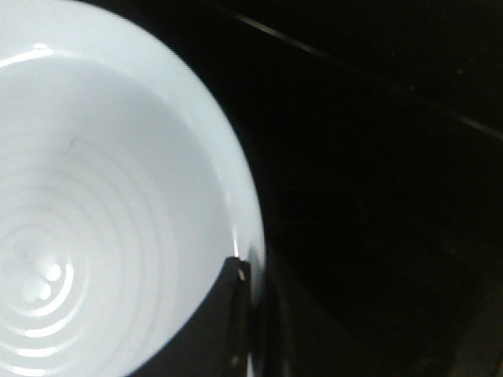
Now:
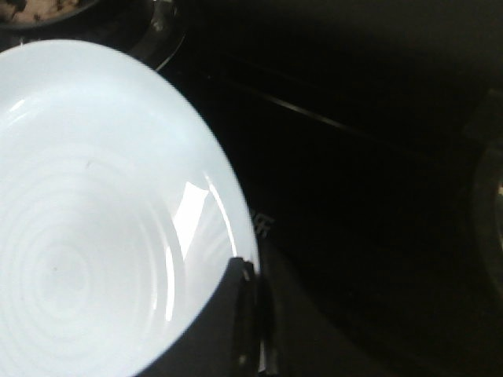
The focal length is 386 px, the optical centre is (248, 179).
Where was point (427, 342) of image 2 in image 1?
out of view
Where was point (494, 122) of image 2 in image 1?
out of view
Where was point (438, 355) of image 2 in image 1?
out of view
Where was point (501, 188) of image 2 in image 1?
out of view
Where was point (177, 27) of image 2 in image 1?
out of view
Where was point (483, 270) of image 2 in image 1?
out of view
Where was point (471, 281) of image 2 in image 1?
out of view
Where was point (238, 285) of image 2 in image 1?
on the gripper
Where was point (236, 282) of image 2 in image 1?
on the gripper
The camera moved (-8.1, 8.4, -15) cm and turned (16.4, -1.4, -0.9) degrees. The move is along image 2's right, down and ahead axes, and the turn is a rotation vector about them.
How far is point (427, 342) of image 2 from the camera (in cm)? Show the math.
In image 1: out of view, so can't triangulate
Estimated depth ≈ 22.6 cm
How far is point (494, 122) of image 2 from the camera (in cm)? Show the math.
In image 1: out of view, so can't triangulate
Estimated depth ≈ 26.1 cm
